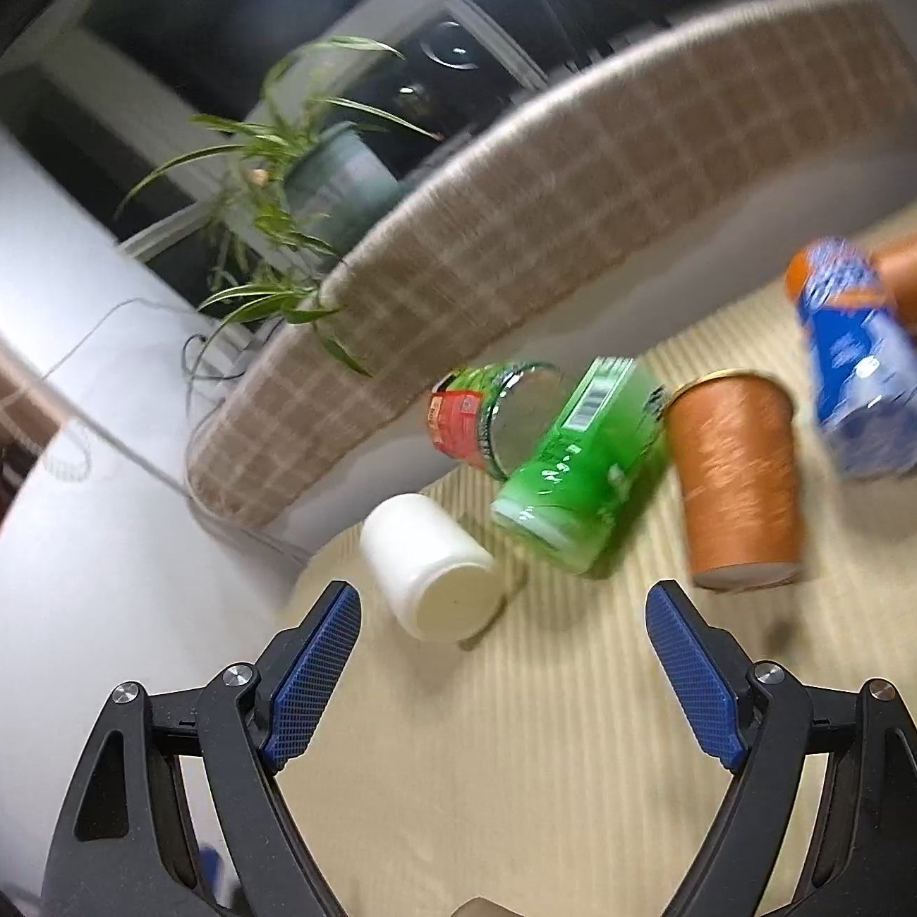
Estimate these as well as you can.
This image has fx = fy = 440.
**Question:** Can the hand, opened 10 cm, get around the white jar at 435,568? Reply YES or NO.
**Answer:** YES

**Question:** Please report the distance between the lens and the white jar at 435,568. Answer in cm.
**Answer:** 23.7 cm

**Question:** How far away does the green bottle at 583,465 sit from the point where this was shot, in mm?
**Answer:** 222 mm

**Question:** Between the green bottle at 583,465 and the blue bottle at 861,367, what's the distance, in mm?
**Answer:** 147 mm

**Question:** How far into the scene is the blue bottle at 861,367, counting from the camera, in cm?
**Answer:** 13.1 cm

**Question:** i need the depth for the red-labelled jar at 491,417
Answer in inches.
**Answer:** 10.2 in

